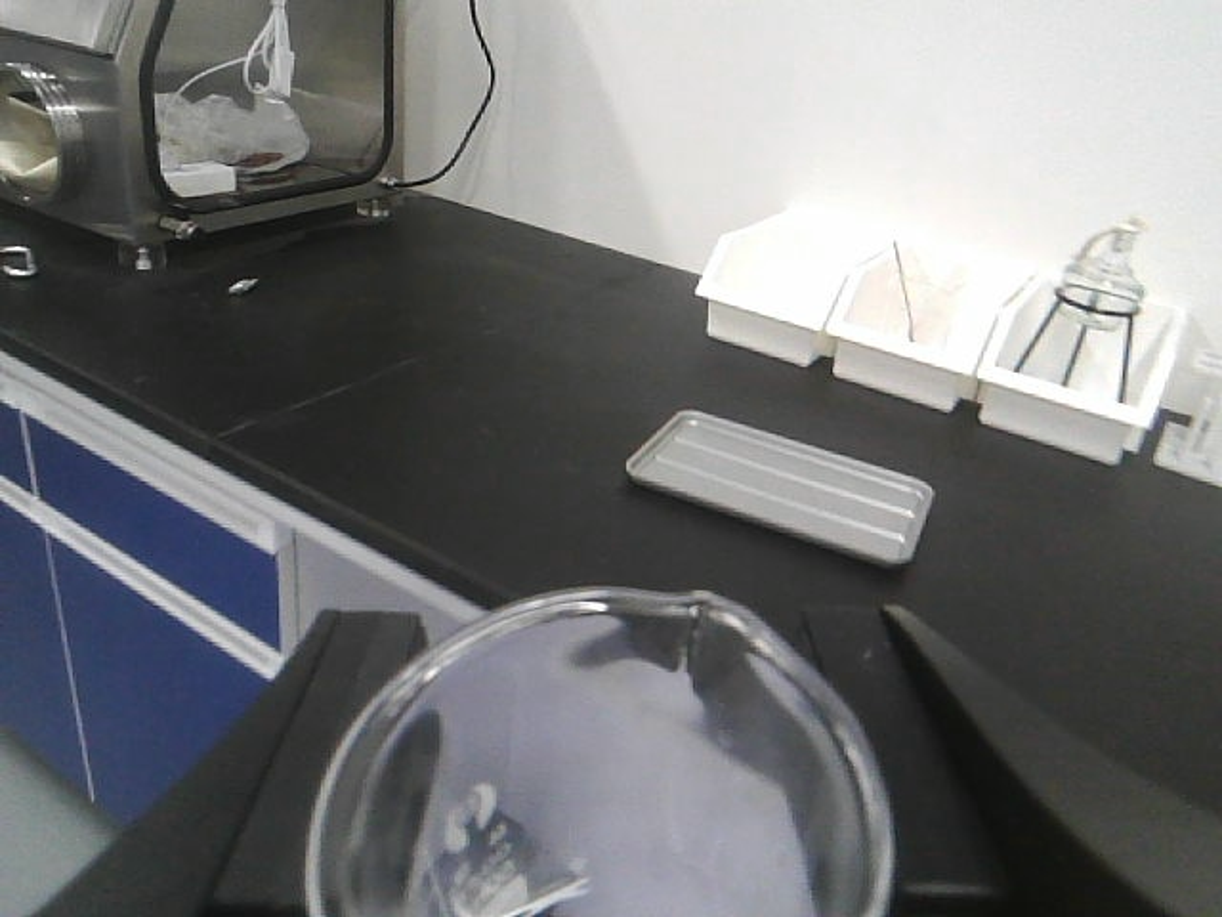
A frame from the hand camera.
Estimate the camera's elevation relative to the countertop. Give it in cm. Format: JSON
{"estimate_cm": 39.2}
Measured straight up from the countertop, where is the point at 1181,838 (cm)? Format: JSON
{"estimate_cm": 33.7}
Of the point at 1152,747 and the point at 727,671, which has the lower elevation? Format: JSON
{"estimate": "point at 1152,747"}
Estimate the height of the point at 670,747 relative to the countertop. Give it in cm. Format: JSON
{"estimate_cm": 31.7}
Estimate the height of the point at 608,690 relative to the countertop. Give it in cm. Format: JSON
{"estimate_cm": 32.1}
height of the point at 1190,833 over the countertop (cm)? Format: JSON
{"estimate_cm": 33.6}
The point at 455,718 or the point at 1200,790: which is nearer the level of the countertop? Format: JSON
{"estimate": "point at 1200,790"}
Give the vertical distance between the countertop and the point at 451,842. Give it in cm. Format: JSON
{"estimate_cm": 31.0}
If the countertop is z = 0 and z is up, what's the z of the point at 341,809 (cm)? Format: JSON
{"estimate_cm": 32.0}
